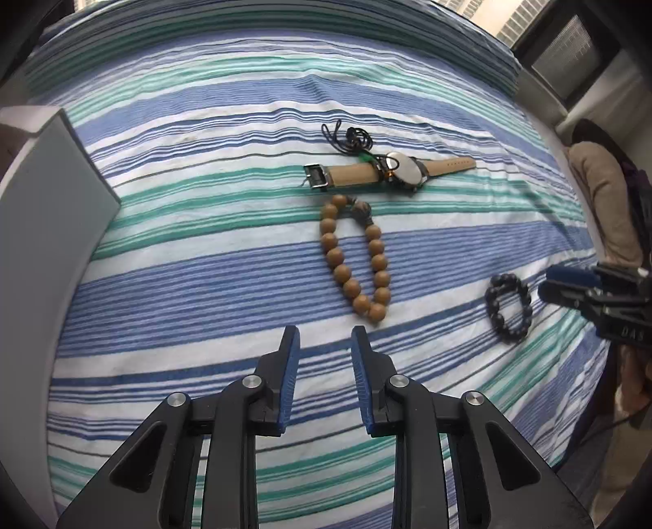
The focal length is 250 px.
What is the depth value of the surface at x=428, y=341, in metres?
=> 0.164 m.
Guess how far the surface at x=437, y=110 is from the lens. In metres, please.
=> 0.264 m.
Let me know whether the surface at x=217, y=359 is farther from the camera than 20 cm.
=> Nope.
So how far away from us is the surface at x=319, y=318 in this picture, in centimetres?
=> 15.2 cm.
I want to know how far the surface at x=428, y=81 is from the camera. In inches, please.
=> 11.6 in.
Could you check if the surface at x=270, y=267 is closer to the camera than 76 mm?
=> Nope.
